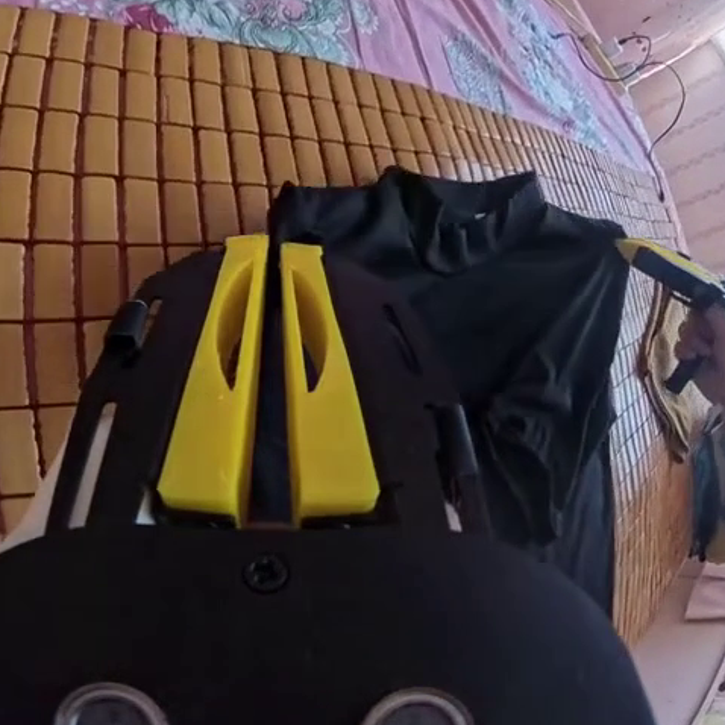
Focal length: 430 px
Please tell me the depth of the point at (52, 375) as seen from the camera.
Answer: about 16.4 centimeters
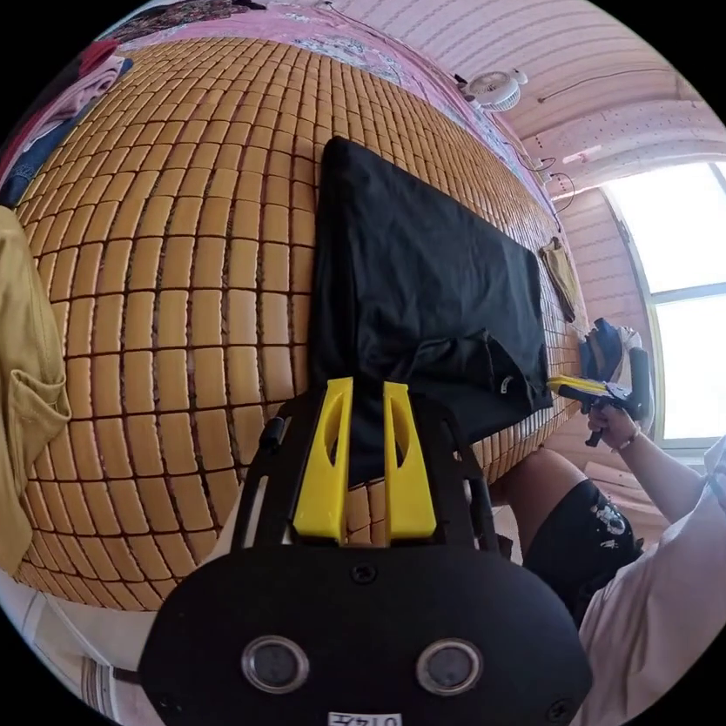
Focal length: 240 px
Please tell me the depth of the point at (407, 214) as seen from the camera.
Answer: about 25.9 centimeters
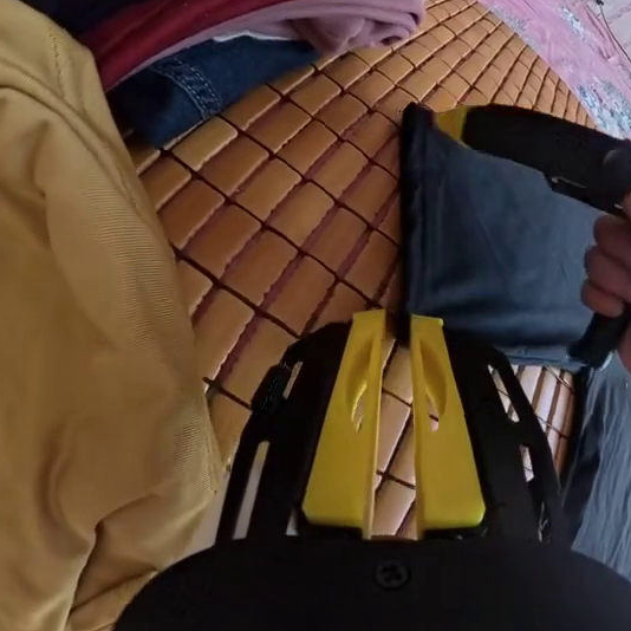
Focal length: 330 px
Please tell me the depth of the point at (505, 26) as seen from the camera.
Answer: about 31.0 centimeters
